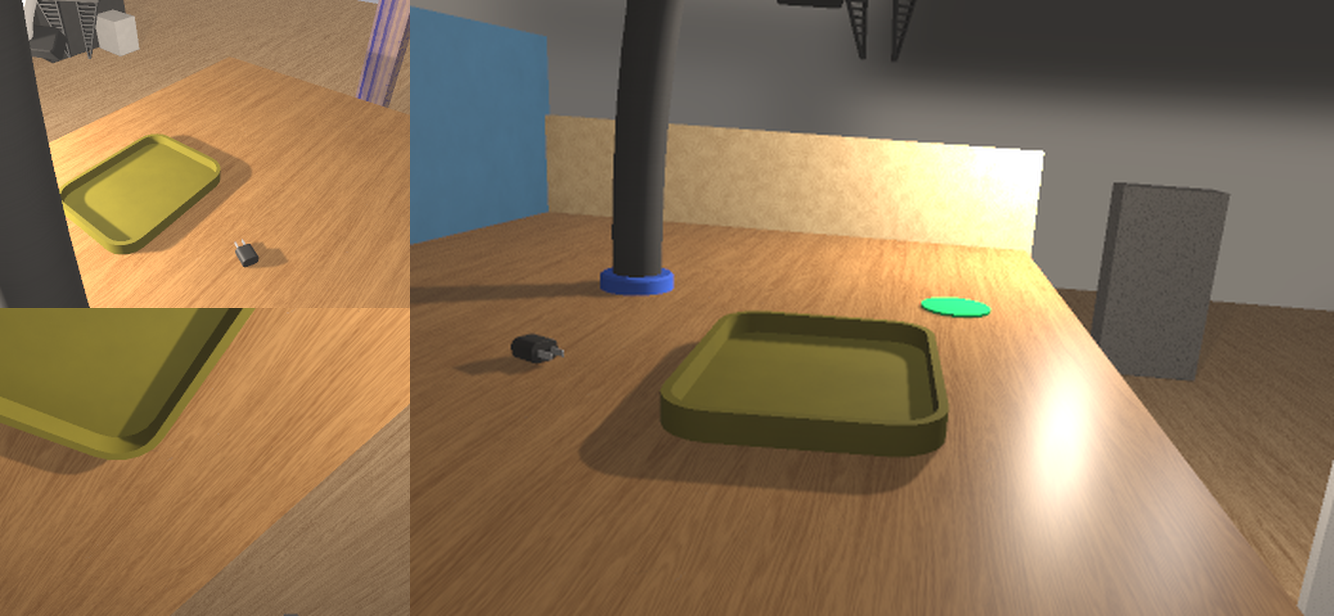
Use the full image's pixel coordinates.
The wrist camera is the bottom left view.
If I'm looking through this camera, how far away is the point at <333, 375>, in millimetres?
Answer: approximately 415 millimetres
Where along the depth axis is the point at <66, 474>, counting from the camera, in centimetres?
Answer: approximately 45.7 centimetres
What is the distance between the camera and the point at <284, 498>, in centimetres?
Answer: approximately 51.4 centimetres
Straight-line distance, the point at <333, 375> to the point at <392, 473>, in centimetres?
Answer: approximately 144.1 centimetres
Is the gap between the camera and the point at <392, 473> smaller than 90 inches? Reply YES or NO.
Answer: YES
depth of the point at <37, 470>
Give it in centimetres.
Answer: approximately 45.0 centimetres
